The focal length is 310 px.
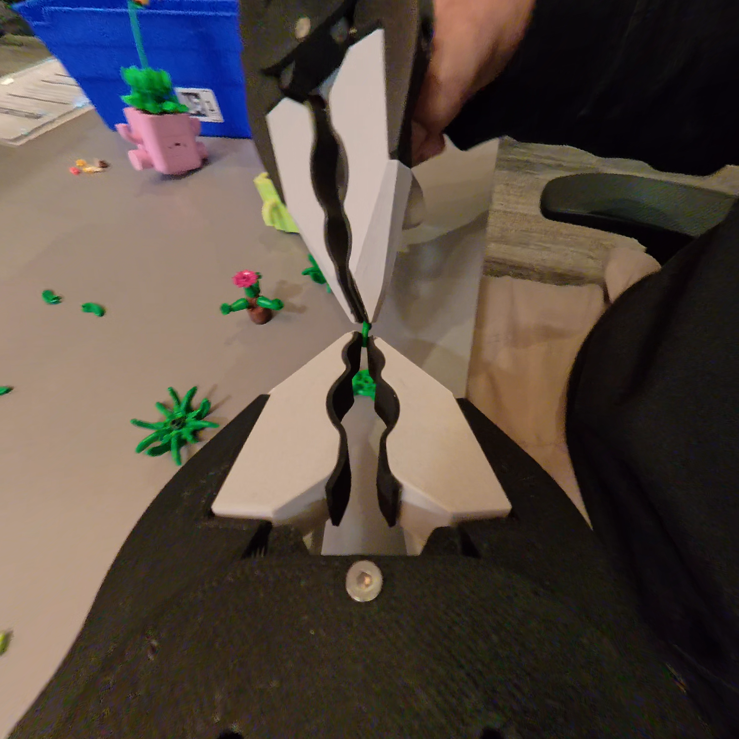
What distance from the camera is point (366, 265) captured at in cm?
13.2

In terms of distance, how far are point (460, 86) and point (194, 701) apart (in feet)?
0.662

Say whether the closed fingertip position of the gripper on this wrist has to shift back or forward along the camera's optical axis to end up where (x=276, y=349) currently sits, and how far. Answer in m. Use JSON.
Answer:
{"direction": "forward", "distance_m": 0.060}

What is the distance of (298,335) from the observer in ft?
0.718

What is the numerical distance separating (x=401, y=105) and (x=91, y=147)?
0.453 m

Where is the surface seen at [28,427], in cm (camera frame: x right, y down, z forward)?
(-20.2, 3.4, 18.4)

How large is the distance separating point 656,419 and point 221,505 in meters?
0.175

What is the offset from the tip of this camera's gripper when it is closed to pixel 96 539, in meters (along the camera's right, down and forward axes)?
(-0.135, 0.098, 0.000)

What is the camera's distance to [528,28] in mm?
155

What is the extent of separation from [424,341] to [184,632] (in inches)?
7.52

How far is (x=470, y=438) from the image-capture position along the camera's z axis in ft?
0.268

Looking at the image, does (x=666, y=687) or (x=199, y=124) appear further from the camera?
(x=199, y=124)

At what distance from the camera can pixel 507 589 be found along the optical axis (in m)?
0.049

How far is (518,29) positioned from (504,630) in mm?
239

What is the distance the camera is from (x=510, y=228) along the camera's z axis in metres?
1.343

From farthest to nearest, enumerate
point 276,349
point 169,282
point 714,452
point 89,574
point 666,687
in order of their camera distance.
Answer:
point 169,282, point 276,349, point 89,574, point 714,452, point 666,687

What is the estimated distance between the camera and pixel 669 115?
18.9 cm

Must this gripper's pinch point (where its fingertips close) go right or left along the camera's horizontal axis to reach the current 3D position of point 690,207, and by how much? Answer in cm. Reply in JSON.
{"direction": "right", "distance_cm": 32.7}

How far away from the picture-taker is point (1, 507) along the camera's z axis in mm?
161

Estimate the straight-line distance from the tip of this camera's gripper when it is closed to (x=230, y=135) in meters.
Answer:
0.380

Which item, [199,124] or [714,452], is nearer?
[714,452]

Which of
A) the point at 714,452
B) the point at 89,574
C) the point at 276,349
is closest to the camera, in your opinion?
the point at 714,452

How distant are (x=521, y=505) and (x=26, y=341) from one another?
0.315 meters

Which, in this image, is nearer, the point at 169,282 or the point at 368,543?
the point at 368,543

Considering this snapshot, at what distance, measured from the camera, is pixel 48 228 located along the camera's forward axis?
28.3 centimetres

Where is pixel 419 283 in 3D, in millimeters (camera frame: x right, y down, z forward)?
(40, -68, 245)

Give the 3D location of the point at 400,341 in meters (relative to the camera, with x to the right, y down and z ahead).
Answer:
(0.022, -0.019, 0.215)
